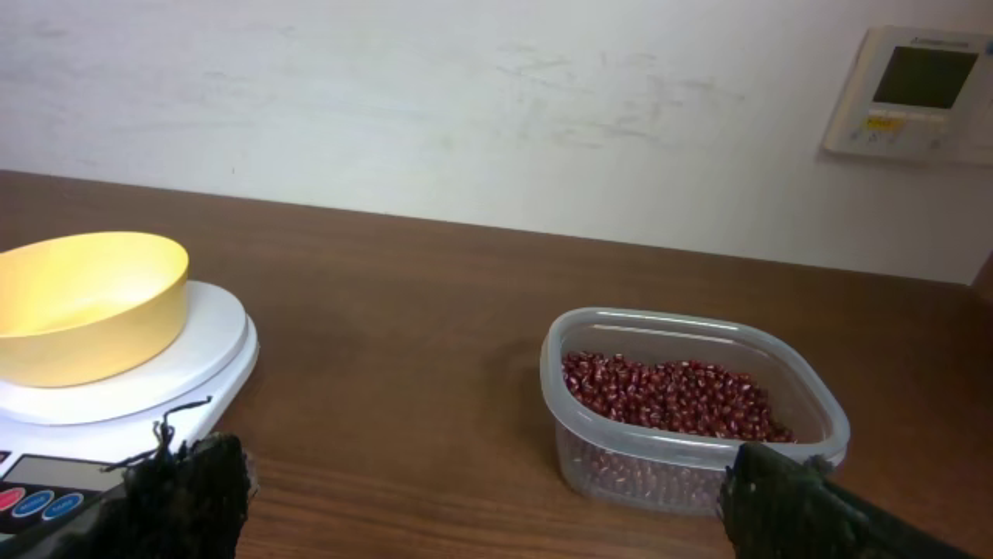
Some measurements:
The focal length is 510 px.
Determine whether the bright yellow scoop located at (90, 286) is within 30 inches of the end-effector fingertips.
yes
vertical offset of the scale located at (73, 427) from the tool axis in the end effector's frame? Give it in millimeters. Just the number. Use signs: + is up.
-118
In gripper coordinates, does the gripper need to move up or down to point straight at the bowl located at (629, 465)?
down
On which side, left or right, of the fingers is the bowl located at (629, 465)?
right
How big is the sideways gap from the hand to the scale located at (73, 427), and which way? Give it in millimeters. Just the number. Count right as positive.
-231
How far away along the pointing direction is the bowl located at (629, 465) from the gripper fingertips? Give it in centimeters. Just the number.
12.5
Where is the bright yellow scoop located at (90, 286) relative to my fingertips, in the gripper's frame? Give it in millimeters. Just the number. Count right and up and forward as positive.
[-278, -76, 236]
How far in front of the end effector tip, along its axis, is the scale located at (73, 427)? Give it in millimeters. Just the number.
142
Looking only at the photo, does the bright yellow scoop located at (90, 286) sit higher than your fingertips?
yes
